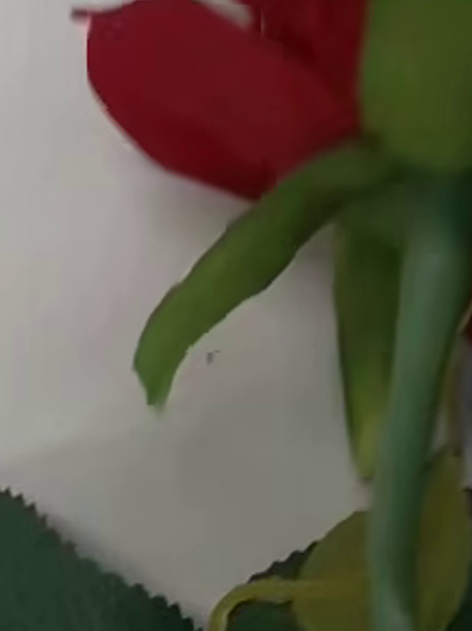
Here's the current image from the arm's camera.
Could you estimate how far pixel [66, 155] is from the camera (mm)?
About 126 mm
Based on this photo, what's the distance between pixel [140, 499] and pixel [66, 379] (mm)?
About 20 mm
Depth reading at pixel [140, 499] (mm)?
About 121 mm
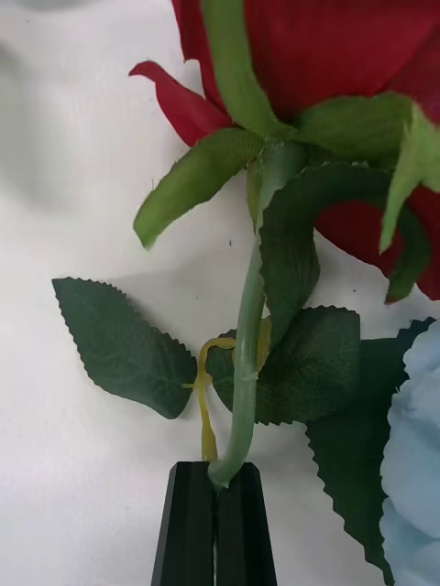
Could you estimate how far pixel [225, 346] is from the camera (mm)?
About 114 mm
Based on this photo, what's the distance between pixel [52, 250] and pixel [399, 375] (mm)?
About 114 mm
Depth reading at pixel [399, 375] (mm)?
About 103 mm
